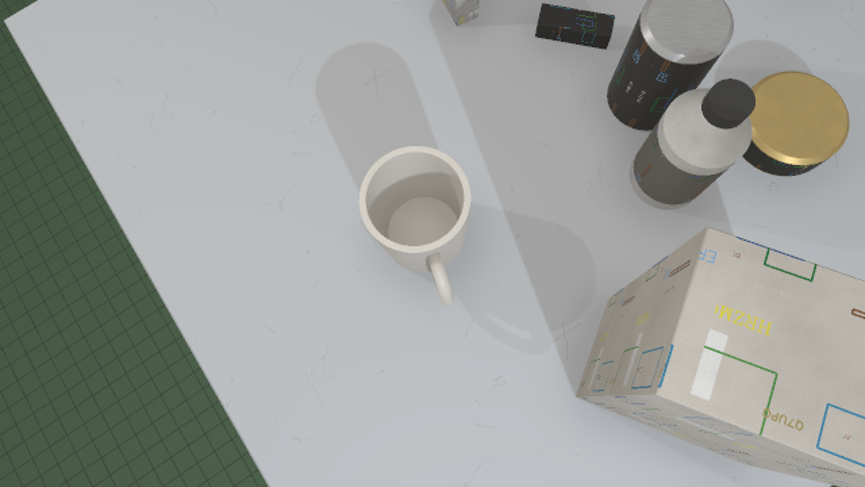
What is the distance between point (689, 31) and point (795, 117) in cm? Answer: 14.4
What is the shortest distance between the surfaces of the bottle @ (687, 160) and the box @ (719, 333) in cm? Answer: 9.0
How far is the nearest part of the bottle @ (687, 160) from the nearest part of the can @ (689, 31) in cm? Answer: 1.1
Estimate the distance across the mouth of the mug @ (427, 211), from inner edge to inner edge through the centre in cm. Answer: 7.2
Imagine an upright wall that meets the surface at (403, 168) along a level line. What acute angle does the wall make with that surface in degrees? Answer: 2
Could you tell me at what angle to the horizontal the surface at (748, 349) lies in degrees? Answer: 0
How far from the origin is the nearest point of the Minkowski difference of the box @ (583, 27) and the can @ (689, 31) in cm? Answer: 2.5
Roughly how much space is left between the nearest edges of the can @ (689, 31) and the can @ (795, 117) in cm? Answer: 4.4
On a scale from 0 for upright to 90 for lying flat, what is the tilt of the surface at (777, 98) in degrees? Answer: 90
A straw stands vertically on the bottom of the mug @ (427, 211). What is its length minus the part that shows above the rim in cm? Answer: 9.2
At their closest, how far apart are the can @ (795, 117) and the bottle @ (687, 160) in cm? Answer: 3.4
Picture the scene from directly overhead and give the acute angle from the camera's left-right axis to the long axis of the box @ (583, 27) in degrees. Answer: 14
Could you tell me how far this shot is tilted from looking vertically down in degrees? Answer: 14
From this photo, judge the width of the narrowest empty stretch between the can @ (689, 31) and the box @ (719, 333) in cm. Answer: 15.4
